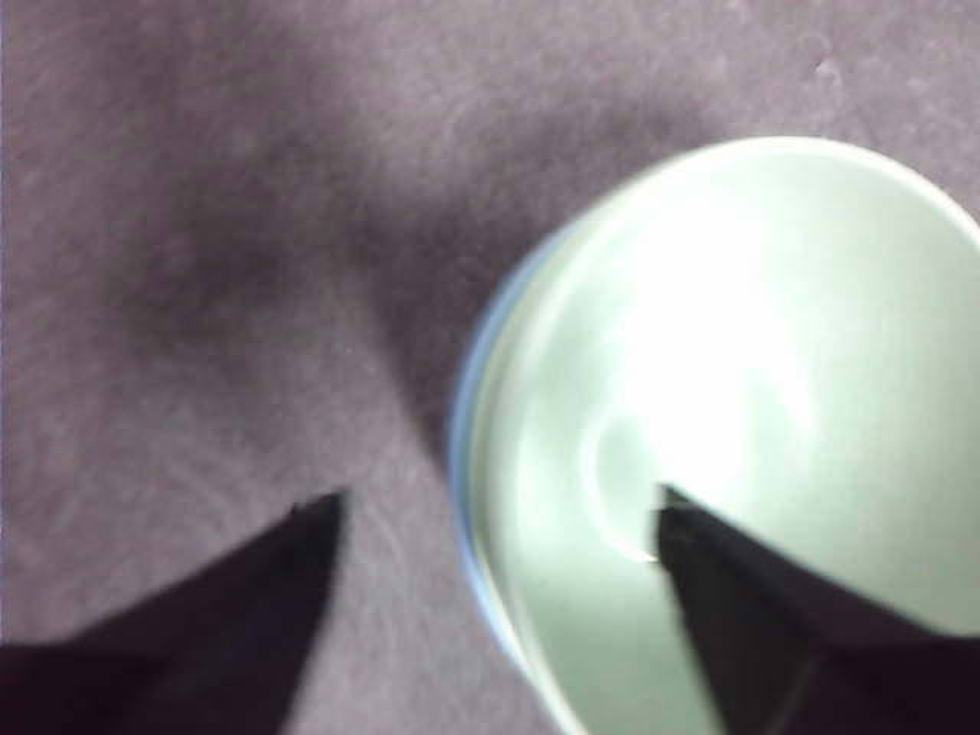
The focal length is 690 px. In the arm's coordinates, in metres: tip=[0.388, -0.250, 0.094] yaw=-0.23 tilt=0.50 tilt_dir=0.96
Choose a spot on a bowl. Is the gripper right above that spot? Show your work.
Bowl: at (734, 415)
Where the gripper would land: (479, 498)
Offset right in the image ≈ 0.087 m
Offset up in the image ≈ 0.020 m
Image right, in the arm's axes = (cos(yaw), sin(yaw)) = (cos(-0.23), sin(-0.23)) = (0.974, -0.228)
Image up, in the arm's axes = (-sin(yaw), cos(yaw)) = (0.228, 0.974)
Move = offset right × image right + offset up × image up = 0.087 × (0.974, -0.228) + 0.020 × (0.228, 0.974) = (0.089, 0.000) m
Goal = tip + move = (0.388, -0.250) + (0.089, 0.000) = (0.477, -0.250) m
Length of the move = √(0.089² + 0.000²) = 0.089 m
Lined up (within 0.02 m)? 0.089 ≥ 0.02, so no
